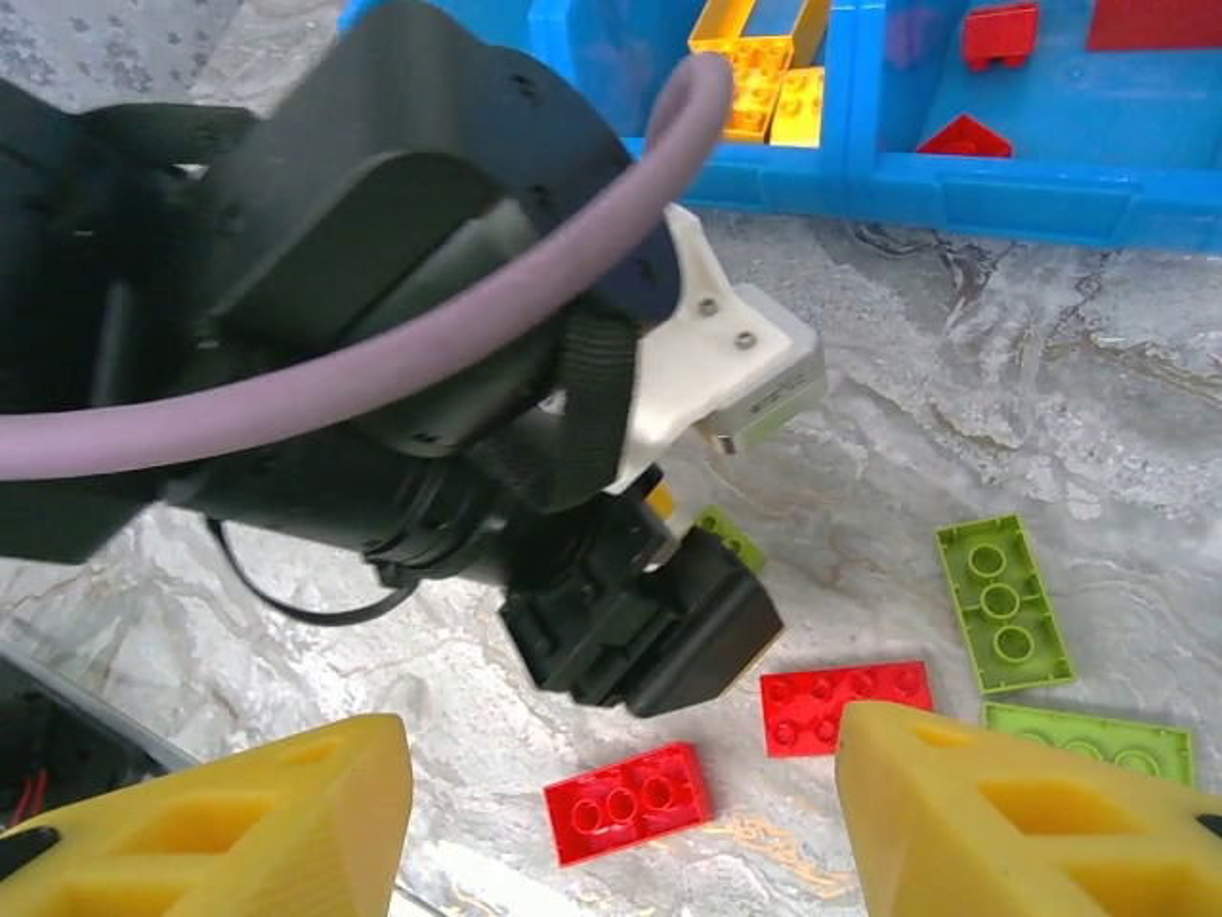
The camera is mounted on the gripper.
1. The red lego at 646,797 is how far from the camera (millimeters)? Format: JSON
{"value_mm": 296}
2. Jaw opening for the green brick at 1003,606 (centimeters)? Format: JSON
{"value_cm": 3.1}
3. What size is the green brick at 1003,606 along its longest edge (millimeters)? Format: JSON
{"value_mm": 63}
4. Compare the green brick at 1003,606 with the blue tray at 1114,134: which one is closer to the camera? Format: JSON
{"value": "green brick"}
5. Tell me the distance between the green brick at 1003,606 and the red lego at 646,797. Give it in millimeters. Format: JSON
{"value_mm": 156}
